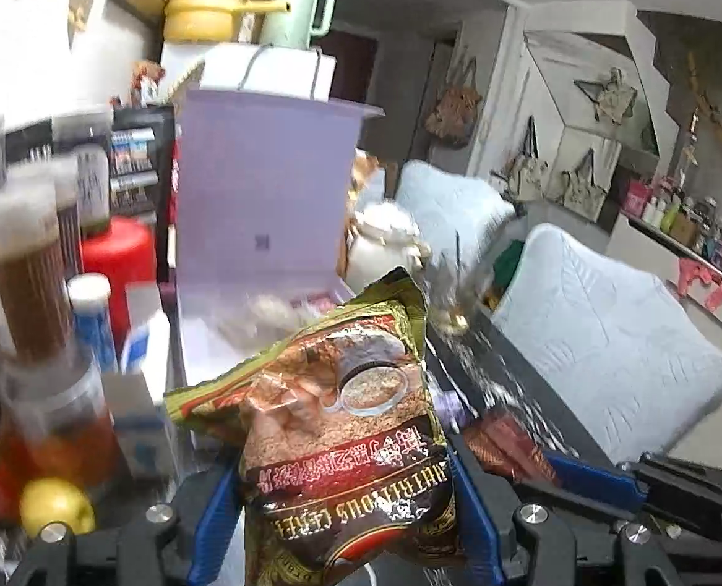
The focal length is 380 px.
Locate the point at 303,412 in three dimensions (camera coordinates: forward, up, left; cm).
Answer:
(9.2, -3.0, 1.5)

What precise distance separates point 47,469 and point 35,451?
0.02 metres

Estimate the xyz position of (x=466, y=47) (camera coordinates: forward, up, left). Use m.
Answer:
(2.142, 1.700, -0.731)

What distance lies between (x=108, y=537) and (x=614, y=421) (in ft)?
1.96

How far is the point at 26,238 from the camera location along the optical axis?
147 mm

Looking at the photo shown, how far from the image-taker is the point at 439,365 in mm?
499

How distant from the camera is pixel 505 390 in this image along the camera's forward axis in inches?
18.98

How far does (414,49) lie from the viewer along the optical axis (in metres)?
3.03

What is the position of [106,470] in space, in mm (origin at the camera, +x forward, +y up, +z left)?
(219, -131, 196)

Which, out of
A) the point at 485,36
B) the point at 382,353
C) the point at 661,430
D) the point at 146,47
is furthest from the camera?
the point at 485,36

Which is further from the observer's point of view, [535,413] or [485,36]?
[485,36]

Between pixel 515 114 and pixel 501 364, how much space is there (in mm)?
1952

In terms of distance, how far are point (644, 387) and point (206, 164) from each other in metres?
0.66

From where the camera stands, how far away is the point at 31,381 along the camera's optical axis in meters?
0.17

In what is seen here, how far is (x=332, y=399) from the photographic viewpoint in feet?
0.31

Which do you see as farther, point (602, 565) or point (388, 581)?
point (388, 581)

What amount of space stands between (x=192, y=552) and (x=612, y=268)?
69.6 centimetres

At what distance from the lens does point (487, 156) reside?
2011 millimetres

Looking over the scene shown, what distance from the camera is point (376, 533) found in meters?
0.07

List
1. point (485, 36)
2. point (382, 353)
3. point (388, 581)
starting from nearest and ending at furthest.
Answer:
point (382, 353)
point (388, 581)
point (485, 36)

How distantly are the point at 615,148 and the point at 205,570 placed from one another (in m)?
3.14

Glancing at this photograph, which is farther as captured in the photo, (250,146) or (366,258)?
(366,258)

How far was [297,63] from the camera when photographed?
96.8cm
